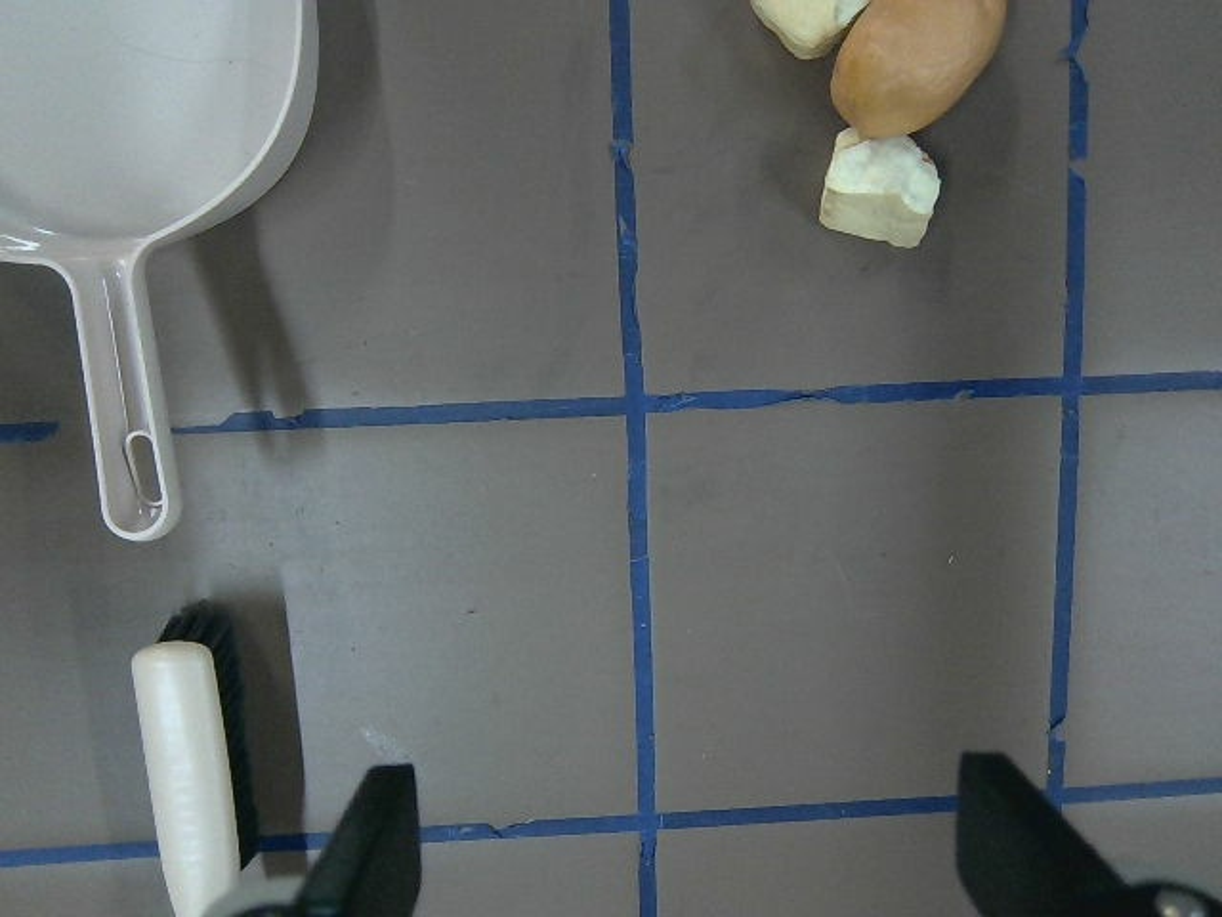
Q: How long is the handle at (134, 449) physically? Roughly is fine. Say it as you would aloud.
A: Thirteen centimetres
